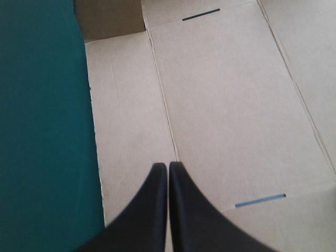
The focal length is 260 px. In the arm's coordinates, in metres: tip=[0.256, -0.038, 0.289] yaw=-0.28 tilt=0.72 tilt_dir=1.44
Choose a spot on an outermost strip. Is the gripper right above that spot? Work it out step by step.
Outermost strip: pixel (126, 105)
Spot straight below the gripper: (192, 196)
Gap right in the picture: about -0.082 m
Gap up in the picture: about 0.122 m
Picture right, in the arm's axes = (cos(yaw), sin(yaw)) = (cos(-0.28), sin(-0.28)) = (0.961, -0.276)
Picture up, in the arm's axes = (-sin(yaw), cos(yaw)) = (0.276, 0.961)
Move = gap right * picture right + gap up * picture up = -0.082 * (0.961, -0.276) + 0.122 * (0.276, 0.961) = (-0.045, 0.140) m
Target = tip + move = (0.256, -0.038) + (-0.045, 0.140) = (0.211, 0.102) m
Distance to move = sqrt((-0.045)^2 + 0.140^2) = 0.147 m
Lined up (within 0.02 m)? 0.147 >= 0.02, so no
